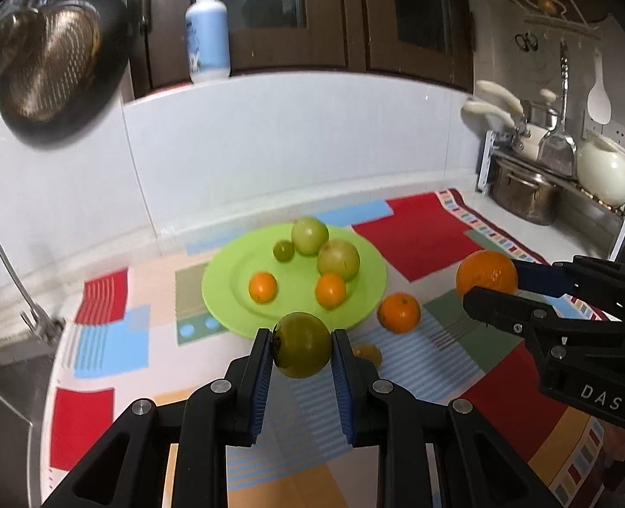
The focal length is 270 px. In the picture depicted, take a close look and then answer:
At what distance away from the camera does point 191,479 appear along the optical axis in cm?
3.7

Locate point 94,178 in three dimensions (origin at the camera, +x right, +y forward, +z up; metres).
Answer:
(-0.303, 0.270, 0.112)

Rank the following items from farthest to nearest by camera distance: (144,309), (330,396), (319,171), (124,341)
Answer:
(319,171)
(144,309)
(124,341)
(330,396)

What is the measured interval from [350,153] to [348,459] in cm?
42.2

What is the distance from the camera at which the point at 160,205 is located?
33.9 centimetres

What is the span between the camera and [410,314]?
235 millimetres

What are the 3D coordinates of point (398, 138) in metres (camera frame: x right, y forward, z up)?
(0.160, 0.444, 0.215)

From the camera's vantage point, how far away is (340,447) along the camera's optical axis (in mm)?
160

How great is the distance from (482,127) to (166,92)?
0.666 metres

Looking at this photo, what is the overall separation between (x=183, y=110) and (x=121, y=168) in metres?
0.116

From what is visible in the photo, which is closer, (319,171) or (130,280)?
(130,280)

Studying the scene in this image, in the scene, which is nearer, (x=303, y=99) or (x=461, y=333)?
(x=461, y=333)

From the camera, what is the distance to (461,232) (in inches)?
16.18

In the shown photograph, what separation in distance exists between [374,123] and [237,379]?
1.452 ft

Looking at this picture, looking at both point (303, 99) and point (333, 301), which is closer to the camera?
point (333, 301)

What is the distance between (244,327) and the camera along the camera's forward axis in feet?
0.796

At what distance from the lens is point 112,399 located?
177mm

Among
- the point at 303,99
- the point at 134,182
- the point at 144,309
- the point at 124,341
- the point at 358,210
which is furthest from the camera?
the point at 358,210

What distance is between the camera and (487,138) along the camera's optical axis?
0.491 m

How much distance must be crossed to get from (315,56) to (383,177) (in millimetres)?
256

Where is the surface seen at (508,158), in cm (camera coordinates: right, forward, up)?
(44.6, 45.9, 22.2)

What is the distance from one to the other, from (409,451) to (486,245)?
429 mm

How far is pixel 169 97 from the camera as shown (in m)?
0.267
